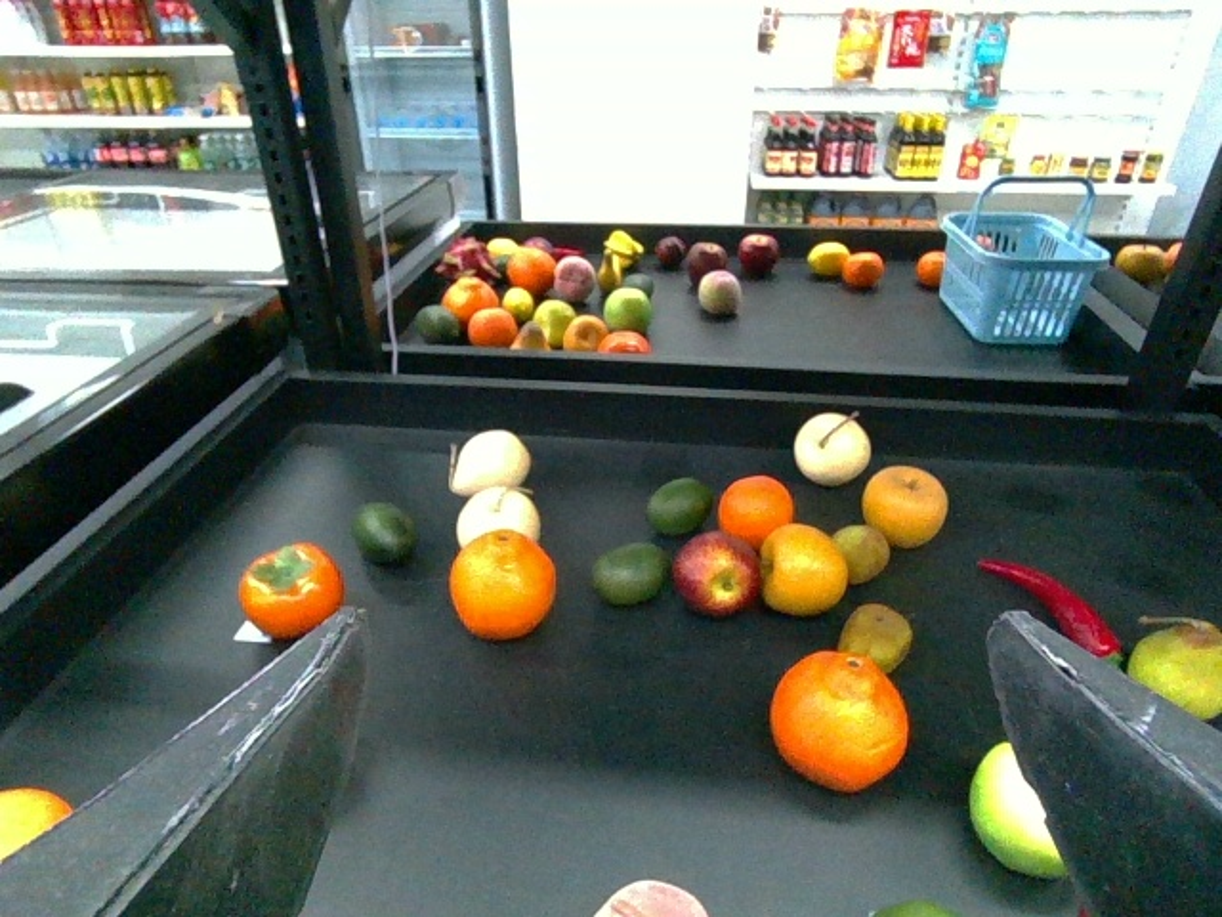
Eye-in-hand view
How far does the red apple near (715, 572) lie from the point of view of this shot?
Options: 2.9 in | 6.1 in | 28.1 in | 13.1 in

28.1 in

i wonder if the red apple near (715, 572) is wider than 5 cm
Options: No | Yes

Yes

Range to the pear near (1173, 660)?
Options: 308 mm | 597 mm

597 mm

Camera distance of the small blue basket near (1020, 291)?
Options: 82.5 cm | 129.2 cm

129.2 cm

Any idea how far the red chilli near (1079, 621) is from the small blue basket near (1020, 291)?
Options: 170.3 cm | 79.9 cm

79.9 cm

